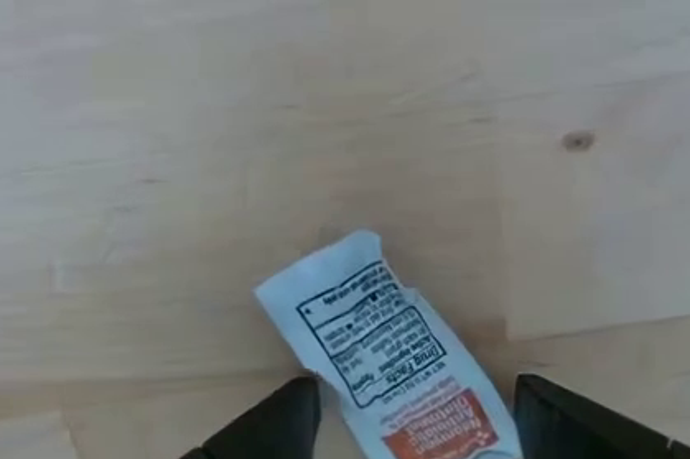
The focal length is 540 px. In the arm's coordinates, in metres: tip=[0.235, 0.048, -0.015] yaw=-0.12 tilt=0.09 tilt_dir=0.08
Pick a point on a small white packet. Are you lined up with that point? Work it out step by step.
Small white packet: at (368, 336)
Spot straight below the gripper: (409, 394)
Gap right in the image ≈ -0.009 m
Gap up in the image ≈ 0.015 m
Image right, in the arm's axes = (cos(yaw), sin(yaw)) = (cos(-0.12), sin(-0.12)) = (0.993, -0.120)
Image up, in the arm's axes = (-sin(yaw), cos(yaw)) = (0.120, 0.993)
Move = gap right × image right + gap up × image up = -0.009 × (0.993, -0.120) + 0.015 × (0.120, 0.993) = (-0.007, 0.016) m
Goal = tip + move = (0.235, 0.048) + (-0.007, 0.016) = (0.228, 0.064) m
Length of the move = √((-0.007)² + 0.016²) = 0.017 m
Lined up (within 0.02 m)? 0.017 < 0.02, so yes
